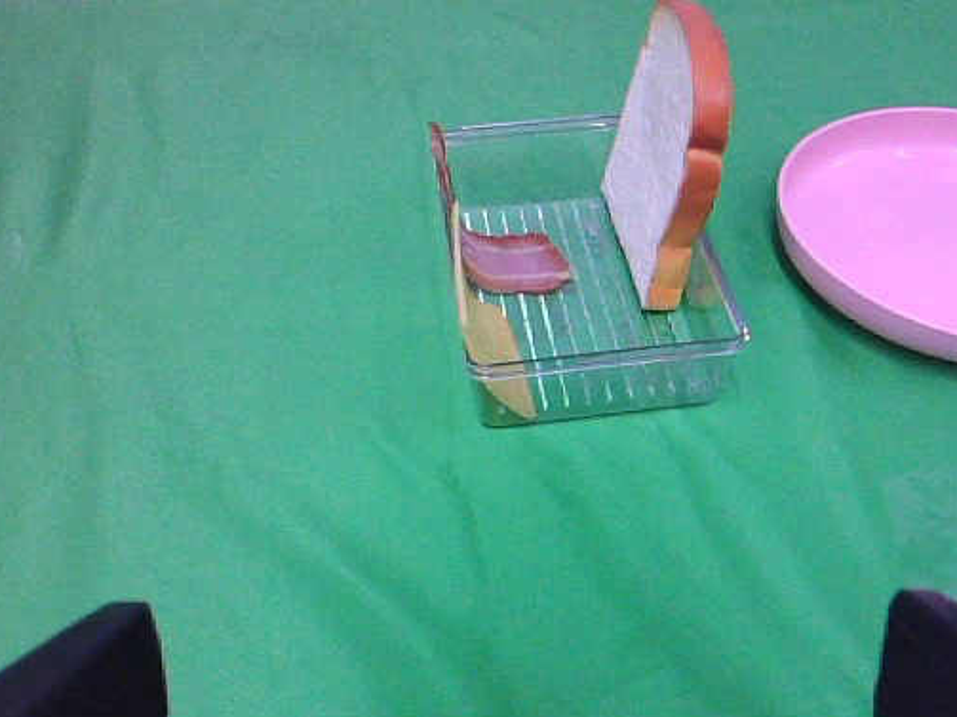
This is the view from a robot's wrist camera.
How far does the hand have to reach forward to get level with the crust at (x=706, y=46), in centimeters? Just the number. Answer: 36.2
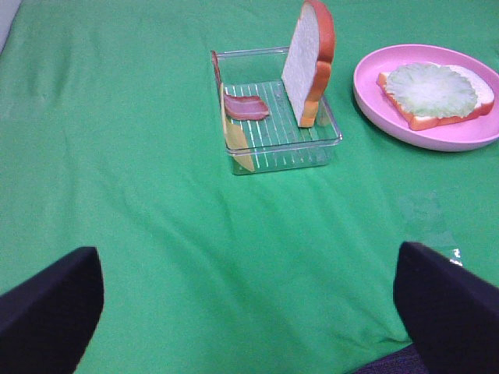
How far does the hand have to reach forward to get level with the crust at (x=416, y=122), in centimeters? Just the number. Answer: 37.9
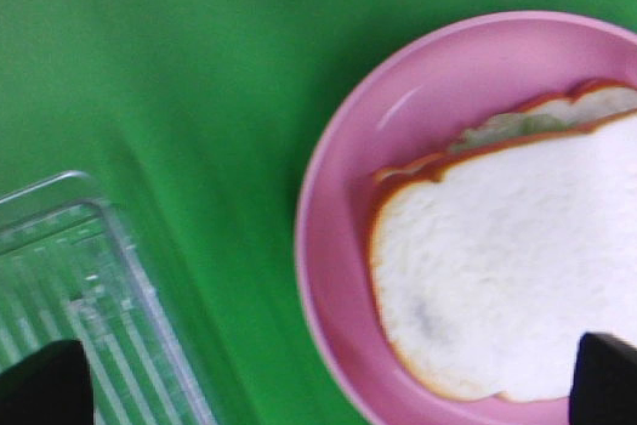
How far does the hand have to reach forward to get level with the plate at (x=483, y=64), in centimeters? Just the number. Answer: 17.2
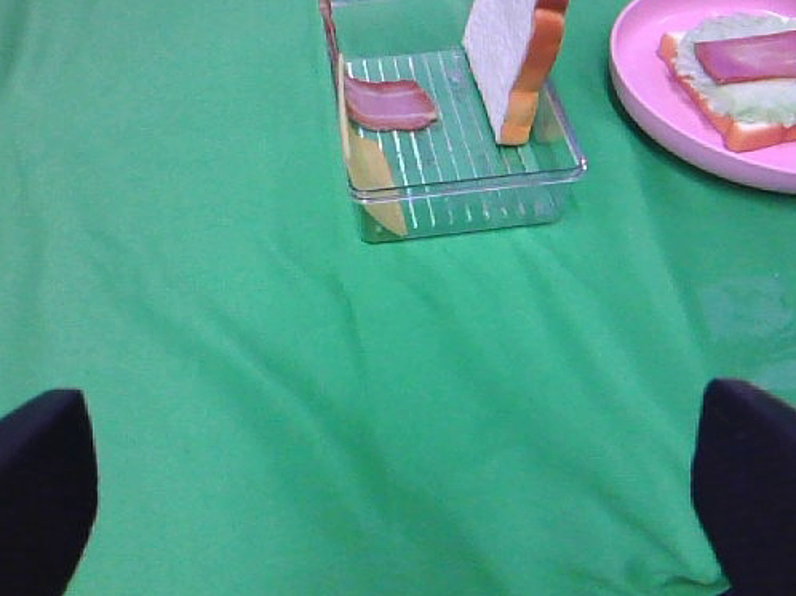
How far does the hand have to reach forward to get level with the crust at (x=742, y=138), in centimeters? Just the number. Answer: 37.9
